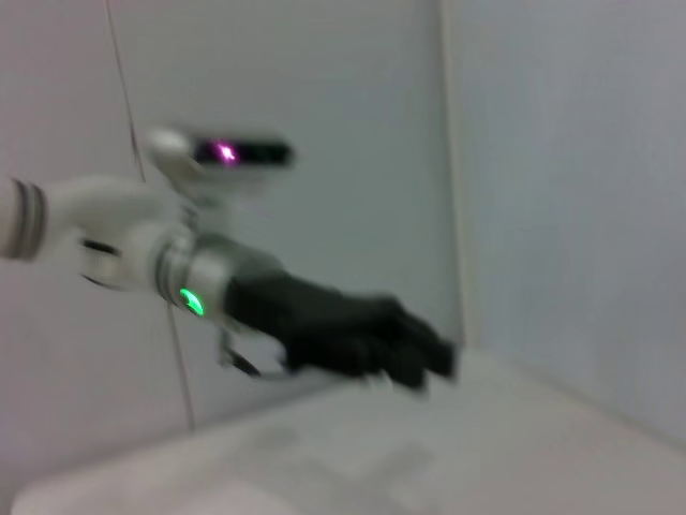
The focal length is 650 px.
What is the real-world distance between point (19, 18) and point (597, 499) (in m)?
0.68

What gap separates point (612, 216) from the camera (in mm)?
607

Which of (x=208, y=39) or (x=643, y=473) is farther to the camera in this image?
(x=208, y=39)

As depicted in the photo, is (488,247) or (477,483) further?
(488,247)

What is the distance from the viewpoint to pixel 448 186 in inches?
33.57

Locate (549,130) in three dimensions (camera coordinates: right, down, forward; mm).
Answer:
(202, -130, 661)

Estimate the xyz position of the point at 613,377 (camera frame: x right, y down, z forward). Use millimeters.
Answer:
(258, 116, 642)

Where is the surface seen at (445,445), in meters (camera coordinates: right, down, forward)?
(0.091, 0.178, 0.621)

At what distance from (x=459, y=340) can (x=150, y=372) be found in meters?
0.40

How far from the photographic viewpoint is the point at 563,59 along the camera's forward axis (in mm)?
629

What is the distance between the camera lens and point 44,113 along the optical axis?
65.9 centimetres

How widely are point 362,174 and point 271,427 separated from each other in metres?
0.33

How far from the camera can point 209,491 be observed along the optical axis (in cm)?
59.1

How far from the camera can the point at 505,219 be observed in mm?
751

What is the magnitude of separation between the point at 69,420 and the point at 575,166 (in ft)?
1.95

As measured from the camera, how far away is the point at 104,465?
0.67 metres

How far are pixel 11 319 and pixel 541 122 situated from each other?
585 millimetres

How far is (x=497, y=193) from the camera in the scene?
2.479ft

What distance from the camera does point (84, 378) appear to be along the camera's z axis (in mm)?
723

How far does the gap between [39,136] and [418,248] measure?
46.7 cm
